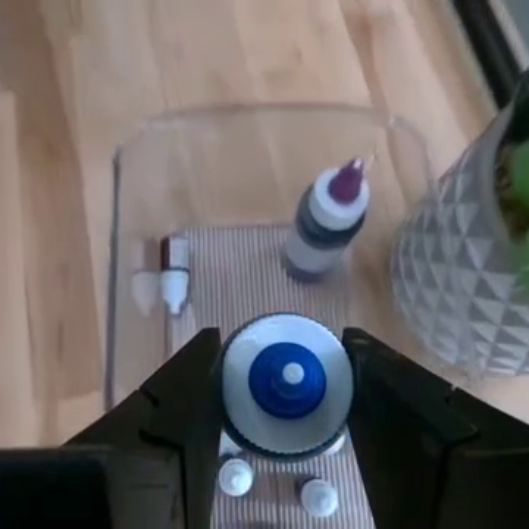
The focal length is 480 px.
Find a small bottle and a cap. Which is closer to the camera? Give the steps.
Small bottle: at (335, 200), depth: about 22.5 cm
Cap: at (318, 492), depth: about 25.9 cm
Comparison: 22.5 < 25.9
Closer: small bottle
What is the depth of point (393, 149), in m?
0.353
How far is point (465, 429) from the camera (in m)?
0.062
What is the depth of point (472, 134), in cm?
36.0
